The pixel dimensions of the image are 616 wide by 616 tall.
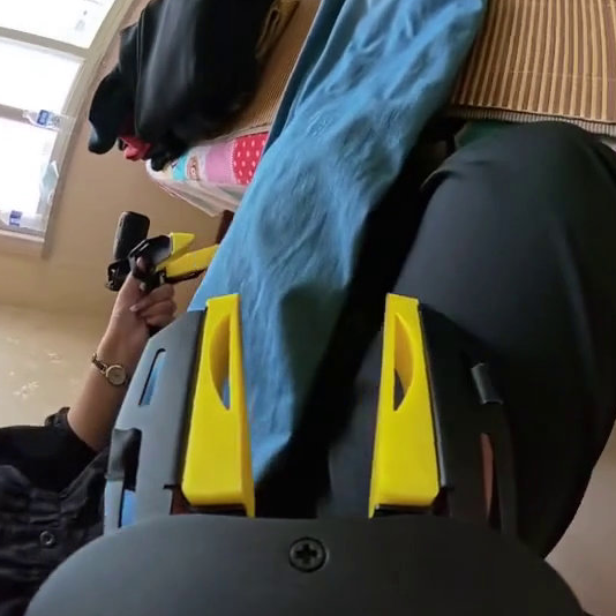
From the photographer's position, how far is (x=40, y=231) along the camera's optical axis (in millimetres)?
1222

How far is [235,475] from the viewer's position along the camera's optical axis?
6.2cm

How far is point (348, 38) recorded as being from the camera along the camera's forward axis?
0.316 m

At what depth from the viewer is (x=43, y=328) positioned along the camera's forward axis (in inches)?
46.25

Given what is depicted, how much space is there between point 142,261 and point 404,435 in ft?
1.335

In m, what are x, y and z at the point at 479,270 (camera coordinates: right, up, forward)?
(0.081, 0.018, 0.140)

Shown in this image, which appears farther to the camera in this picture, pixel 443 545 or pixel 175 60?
pixel 175 60

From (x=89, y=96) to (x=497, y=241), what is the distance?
5.864 ft

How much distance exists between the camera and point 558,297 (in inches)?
4.54

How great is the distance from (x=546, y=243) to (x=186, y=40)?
60.1 centimetres

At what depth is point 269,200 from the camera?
0.788ft

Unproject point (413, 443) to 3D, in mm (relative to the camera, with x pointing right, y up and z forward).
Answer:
(24, -31, 68)

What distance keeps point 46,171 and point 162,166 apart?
967 mm

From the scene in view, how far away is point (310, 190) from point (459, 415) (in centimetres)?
19.0

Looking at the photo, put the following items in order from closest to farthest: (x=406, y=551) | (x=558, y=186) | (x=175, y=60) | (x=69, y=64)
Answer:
1. (x=406, y=551)
2. (x=558, y=186)
3. (x=175, y=60)
4. (x=69, y=64)

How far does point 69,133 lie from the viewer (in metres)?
1.166

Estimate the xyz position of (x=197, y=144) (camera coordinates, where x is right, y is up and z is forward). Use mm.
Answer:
(-254, 376, 662)

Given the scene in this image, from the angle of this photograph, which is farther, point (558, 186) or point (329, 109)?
point (329, 109)

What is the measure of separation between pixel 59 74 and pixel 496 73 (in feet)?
6.356

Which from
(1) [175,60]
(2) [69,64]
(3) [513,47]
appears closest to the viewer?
(3) [513,47]

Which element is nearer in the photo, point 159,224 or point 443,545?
point 443,545

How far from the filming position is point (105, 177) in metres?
1.311

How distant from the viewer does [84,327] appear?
135.4 centimetres
